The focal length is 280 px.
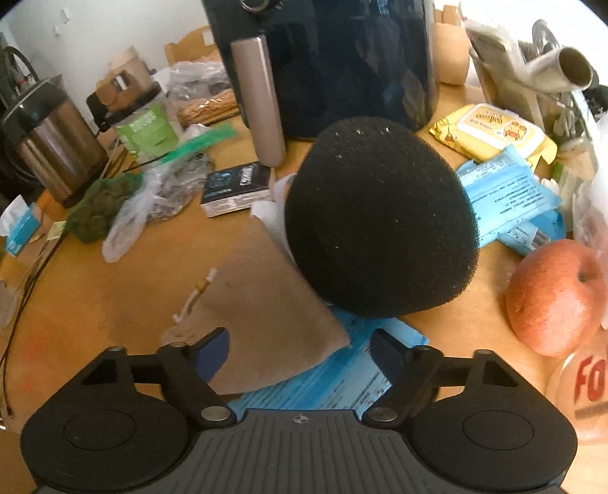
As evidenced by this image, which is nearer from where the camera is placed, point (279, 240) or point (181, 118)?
point (279, 240)

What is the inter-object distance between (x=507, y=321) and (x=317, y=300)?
0.446ft

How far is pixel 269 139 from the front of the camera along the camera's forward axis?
0.783ft

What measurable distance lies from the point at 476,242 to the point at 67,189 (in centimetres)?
61.7

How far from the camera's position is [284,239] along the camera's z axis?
0.557ft

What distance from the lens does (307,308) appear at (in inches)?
6.14

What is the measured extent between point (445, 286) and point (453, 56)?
0.402 metres

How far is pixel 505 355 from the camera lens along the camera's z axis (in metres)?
0.145

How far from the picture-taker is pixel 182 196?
0.298m

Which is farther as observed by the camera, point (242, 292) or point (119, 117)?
point (119, 117)

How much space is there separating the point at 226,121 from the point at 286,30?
24.5 cm

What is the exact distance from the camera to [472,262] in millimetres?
149

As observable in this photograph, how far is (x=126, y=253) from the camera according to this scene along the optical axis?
28.4 centimetres

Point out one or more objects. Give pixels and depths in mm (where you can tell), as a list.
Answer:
- apple (554, 296)
- black foam sponge (380, 217): 139 mm
- blue plastic pack (342, 376): 156 mm
- beige drawstring pouch (266, 304): 166 mm

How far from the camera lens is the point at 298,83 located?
230mm

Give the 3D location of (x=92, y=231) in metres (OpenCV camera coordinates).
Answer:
(-0.279, -0.043, 0.307)

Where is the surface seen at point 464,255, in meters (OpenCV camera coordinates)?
(0.096, -0.005, 0.148)

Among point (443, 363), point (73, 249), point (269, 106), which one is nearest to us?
point (443, 363)
